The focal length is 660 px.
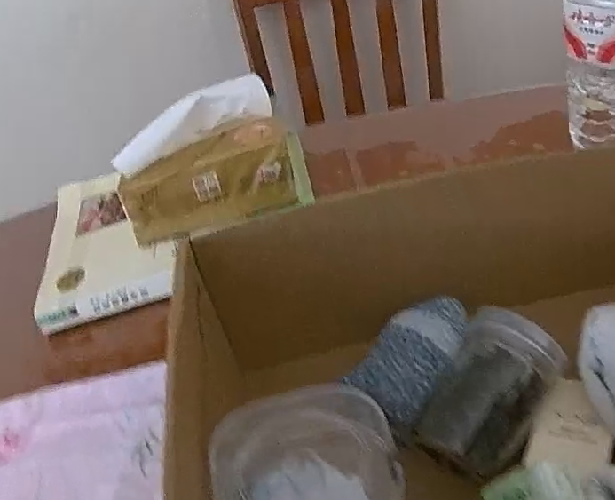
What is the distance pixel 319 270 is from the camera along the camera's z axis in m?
0.367

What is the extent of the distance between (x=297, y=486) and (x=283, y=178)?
0.300 meters

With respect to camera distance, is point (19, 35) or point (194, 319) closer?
point (194, 319)

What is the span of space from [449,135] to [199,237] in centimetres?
32.9

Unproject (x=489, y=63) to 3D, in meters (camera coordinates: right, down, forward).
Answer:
(0.366, -0.403, 1.325)

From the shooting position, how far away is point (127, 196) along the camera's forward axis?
0.486 metres

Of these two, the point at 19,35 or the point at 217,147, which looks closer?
the point at 217,147

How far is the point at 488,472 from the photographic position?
28.6 centimetres

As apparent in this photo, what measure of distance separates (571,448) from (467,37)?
3.811 ft

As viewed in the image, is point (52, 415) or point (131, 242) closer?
point (52, 415)

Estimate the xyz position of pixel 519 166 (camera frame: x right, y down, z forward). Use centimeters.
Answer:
(11.1, -4.7, 34.1)

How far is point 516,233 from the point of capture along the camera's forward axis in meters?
0.365

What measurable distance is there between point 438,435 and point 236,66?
113.5cm

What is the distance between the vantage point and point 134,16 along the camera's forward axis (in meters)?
1.226

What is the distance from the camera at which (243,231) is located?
13.74 inches

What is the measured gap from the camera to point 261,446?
254 millimetres

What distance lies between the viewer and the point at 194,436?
0.872ft

